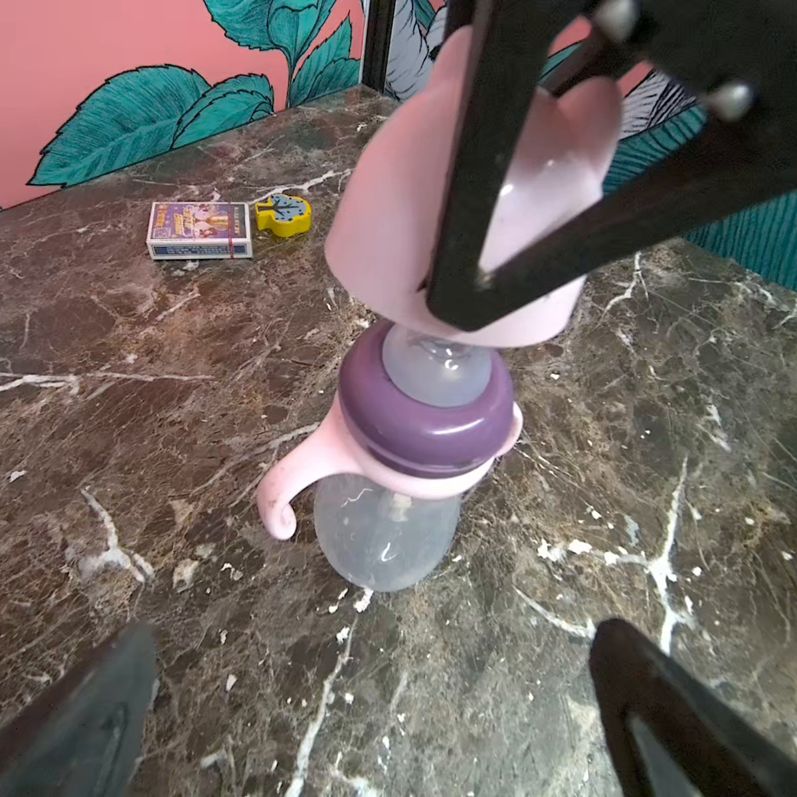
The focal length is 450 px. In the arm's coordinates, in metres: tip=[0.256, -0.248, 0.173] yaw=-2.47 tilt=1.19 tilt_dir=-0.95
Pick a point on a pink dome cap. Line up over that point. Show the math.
Pink dome cap: pixel (382, 207)
Spot straight below the gripper: (327, 731)
Gap right in the picture ≈ -0.002 m
Gap up in the picture ≈ 0.081 m
Picture right, in the arm's axes = (cos(yaw), sin(yaw)) = (cos(-2.47), sin(-2.47)) = (-0.783, -0.622)
Picture up, in the arm's axes = (-sin(yaw), cos(yaw)) = (0.622, -0.783)
Move = gap right × picture right + gap up × picture up = -0.002 × (-0.783, -0.622) + 0.081 × (0.622, -0.783) = (0.052, -0.062) m
Target = tip + move = (0.256, -0.248) + (0.052, -0.062) = (0.308, -0.310) m
Length of the move = √(0.052² + (-0.062)²) = 0.081 m
Lined up before the move (within 0.02 m)? 0.081 ≥ 0.02, so no
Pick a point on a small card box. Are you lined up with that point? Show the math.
Small card box: pixel (199, 229)
Spot straight below the gripper: (327, 731)
Gap right in the picture ≈ -0.136 m
Gap up in the picture ≈ 0.342 m
Picture right, in the arm's axes = (cos(yaw), sin(yaw)) = (cos(-2.47), sin(-2.47)) = (-0.783, -0.622)
Picture up, in the arm's axes = (-sin(yaw), cos(yaw)) = (0.622, -0.783)
Move = gap right × picture right + gap up × picture up = -0.136 × (-0.783, -0.622) + 0.342 × (0.622, -0.783) = (0.319, -0.183) m
Target = tip + move = (0.256, -0.248) + (0.319, -0.183) = (0.575, -0.431) m
Length of the move = √(0.319² + (-0.183)²) = 0.368 m
Lined up (within 0.02 m)? 0.368 ≥ 0.02, so no
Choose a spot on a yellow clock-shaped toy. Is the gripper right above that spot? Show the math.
Yellow clock-shaped toy: pixel (285, 214)
Spot straight below the gripper: (327, 731)
Gap right in the picture ≈ -0.064 m
Gap up in the picture ≈ 0.387 m
Picture right, in the arm's axes = (cos(yaw), sin(yaw)) = (cos(-2.47), sin(-2.47)) = (-0.783, -0.622)
Picture up, in the arm's axes = (-sin(yaw), cos(yaw)) = (0.622, -0.783)
Move = gap right × picture right + gap up × picture up = -0.064 × (-0.783, -0.622) + 0.387 × (0.622, -0.783) = (0.291, -0.263) m
Target = tip + move = (0.256, -0.248) + (0.291, -0.263) = (0.547, -0.511) m
Length of the move = √(0.291² + (-0.263)²) = 0.392 m
Lined up (within 0.02 m)? 0.392 ≥ 0.02, so no
